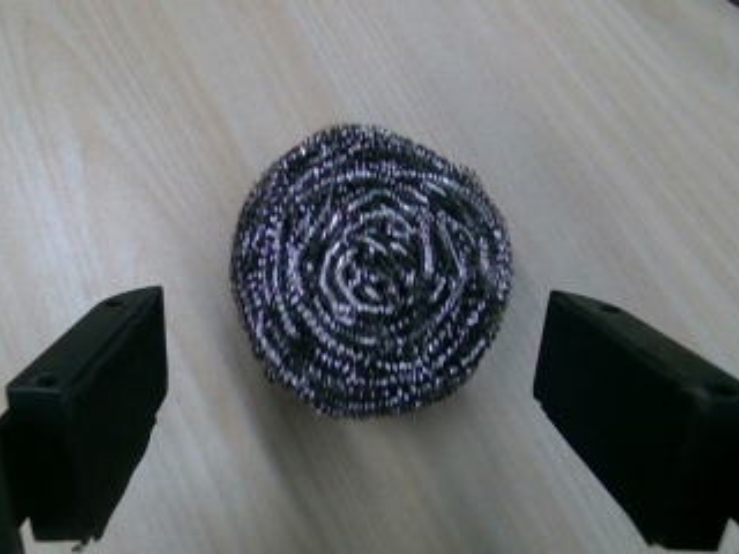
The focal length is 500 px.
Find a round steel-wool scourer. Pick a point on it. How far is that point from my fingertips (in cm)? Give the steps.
Where the fingertips would meet: at (341, 315), depth: about 11.2 cm
Round steel-wool scourer: at (372, 250), depth: about 9.7 cm
Ahead = object depth - fingertip depth = 9.7 - 11.2 = -1.5 cm
Right of the fingertips: about 0.5 cm
Down from the fingertips: about -1.4 cm
Distance = sqrt(ahead^2 + right^2 + down^2) = sqrt((-1.5)^2 + 0.5^2 + (-1.4)^2) = 2.1 cm
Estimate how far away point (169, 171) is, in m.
0.141
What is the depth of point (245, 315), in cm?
10.2
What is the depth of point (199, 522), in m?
0.128
